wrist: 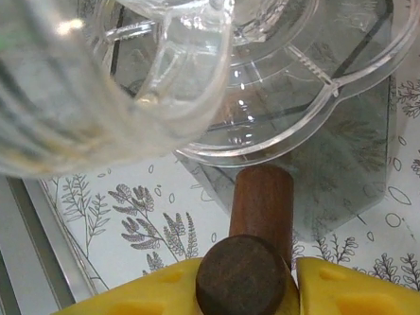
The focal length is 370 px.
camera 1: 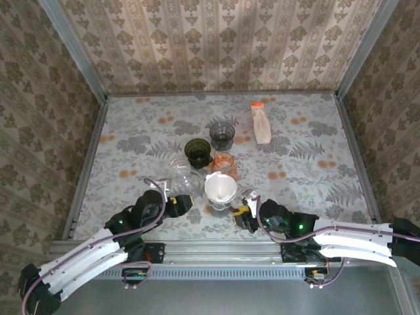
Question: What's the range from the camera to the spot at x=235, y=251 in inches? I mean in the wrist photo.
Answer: 3.1 in

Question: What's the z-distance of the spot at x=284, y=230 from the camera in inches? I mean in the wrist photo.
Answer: 3.6 in

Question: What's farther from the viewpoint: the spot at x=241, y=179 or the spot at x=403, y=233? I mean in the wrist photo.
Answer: the spot at x=403, y=233

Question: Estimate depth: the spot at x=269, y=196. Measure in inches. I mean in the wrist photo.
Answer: 3.8 in

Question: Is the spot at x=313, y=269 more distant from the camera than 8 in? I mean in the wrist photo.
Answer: no

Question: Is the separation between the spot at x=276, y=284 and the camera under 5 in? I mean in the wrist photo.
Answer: yes

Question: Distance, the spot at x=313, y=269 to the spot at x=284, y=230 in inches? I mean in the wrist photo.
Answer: 0.5 in

